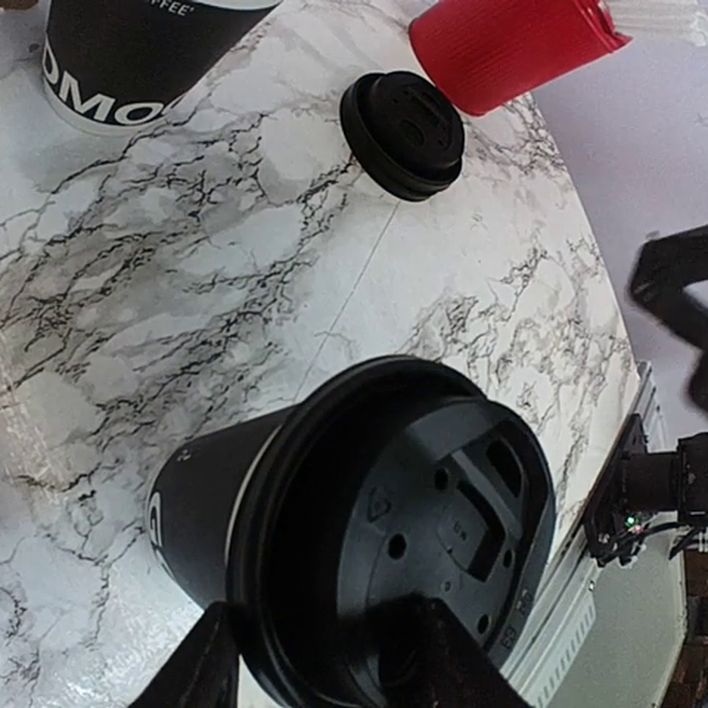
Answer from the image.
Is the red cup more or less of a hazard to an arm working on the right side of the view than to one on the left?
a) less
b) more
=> b) more
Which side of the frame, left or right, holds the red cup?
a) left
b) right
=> b) right
